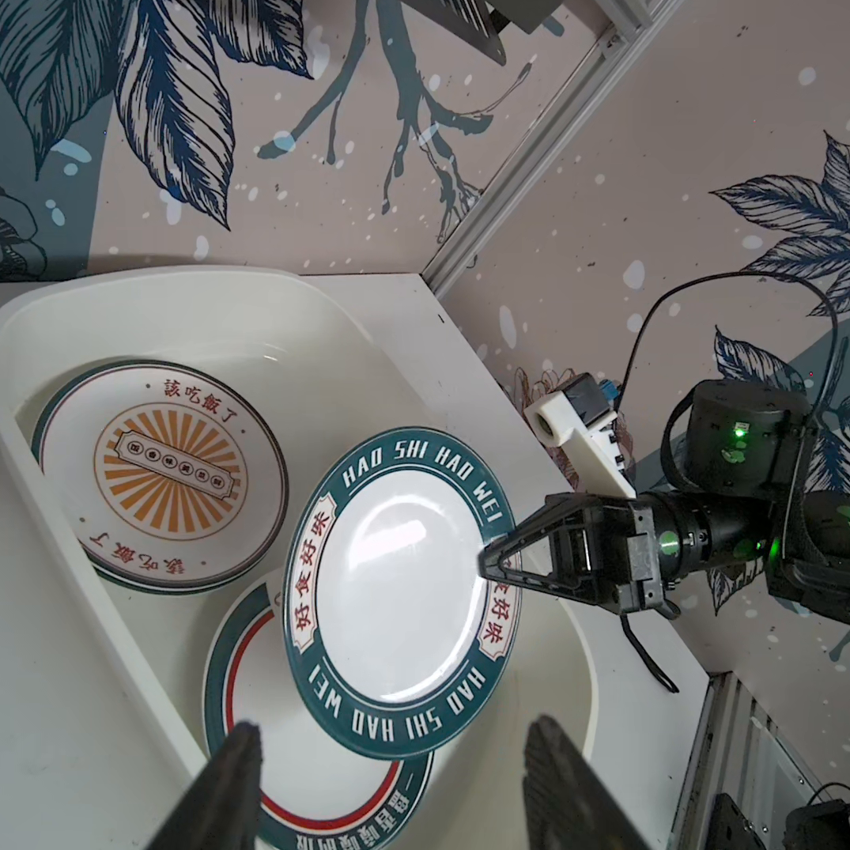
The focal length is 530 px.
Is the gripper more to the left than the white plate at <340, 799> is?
no

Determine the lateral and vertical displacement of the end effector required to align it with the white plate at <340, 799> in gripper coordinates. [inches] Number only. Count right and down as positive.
[-1.4, 10.9]

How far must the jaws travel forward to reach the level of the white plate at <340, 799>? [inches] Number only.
6.1

